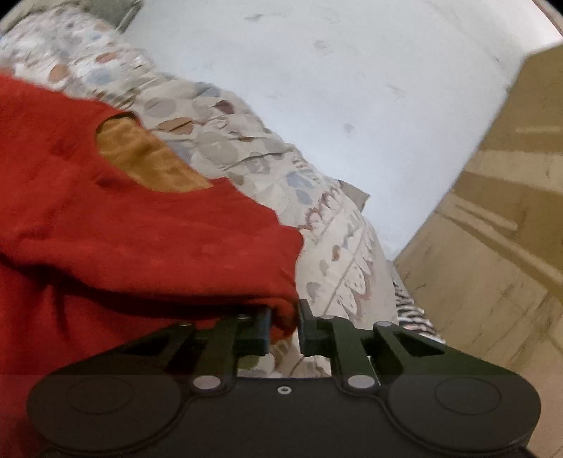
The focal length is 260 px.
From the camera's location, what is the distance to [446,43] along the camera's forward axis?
92.1 centimetres

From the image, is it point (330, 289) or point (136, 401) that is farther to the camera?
point (330, 289)

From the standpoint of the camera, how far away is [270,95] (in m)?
1.186

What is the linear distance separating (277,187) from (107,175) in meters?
0.271

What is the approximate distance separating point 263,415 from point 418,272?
3.787ft

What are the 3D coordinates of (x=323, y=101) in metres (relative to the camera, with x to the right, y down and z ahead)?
(0.191, -0.693, 1.159)

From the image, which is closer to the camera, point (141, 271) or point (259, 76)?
point (141, 271)

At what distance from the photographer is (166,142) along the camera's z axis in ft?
1.015

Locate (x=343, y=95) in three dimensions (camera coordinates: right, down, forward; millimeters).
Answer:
(292, -725, 1133)

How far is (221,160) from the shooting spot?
36.6 centimetres

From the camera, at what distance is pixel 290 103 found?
1.185 metres

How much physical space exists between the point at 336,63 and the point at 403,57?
1.204 feet

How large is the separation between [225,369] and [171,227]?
12.4 cm

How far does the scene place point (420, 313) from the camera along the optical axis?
19.44 inches

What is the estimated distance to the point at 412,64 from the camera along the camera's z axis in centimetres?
101.5

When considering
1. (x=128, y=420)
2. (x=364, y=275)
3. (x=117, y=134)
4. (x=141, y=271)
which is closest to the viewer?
(x=128, y=420)

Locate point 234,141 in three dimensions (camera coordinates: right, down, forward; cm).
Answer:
(-8.5, -17.1, 41.9)

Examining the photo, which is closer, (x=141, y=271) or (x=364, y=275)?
(x=141, y=271)

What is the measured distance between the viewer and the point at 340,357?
67 mm

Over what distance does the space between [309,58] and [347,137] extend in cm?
46.5

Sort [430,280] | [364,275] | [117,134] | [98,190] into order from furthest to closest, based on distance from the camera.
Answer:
[430,280]
[364,275]
[117,134]
[98,190]

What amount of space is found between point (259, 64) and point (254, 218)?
126.0cm

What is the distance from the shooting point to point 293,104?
1.185 m
